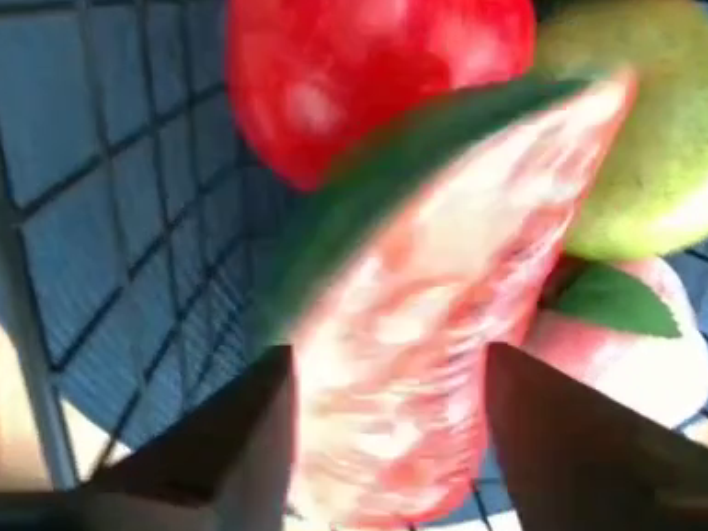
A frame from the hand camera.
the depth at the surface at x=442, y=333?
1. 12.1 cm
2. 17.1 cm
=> 1
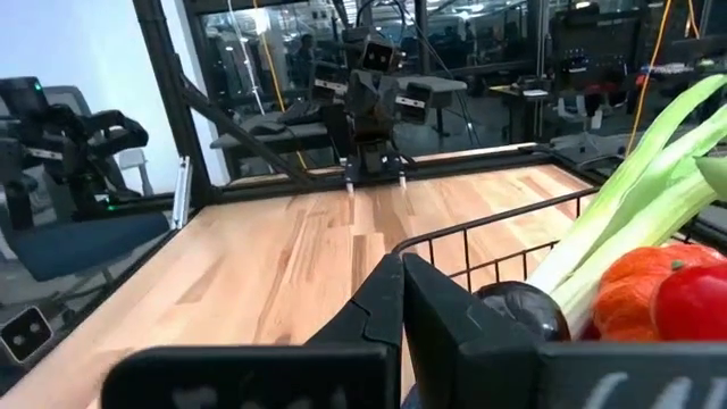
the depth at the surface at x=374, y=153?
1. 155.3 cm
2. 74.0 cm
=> 2
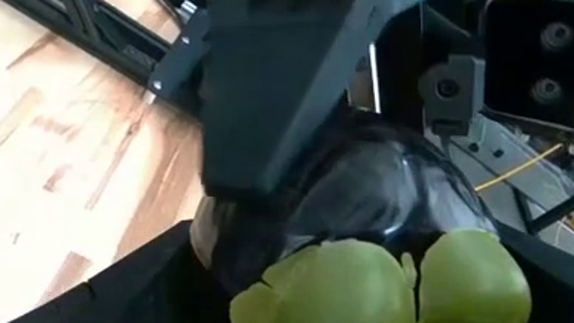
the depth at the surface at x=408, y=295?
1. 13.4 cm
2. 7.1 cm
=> 2
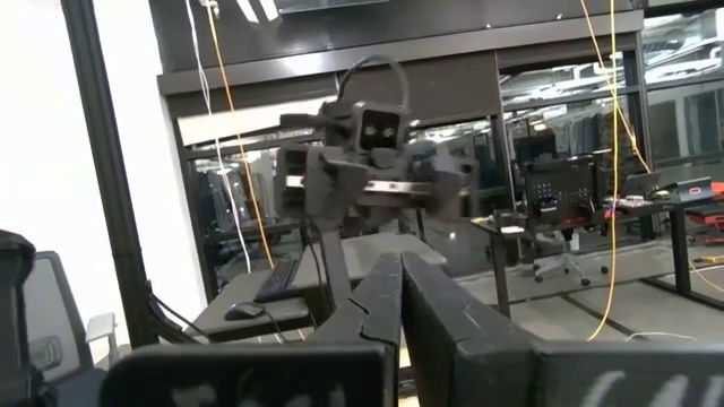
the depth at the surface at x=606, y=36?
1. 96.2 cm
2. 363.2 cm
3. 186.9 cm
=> 2
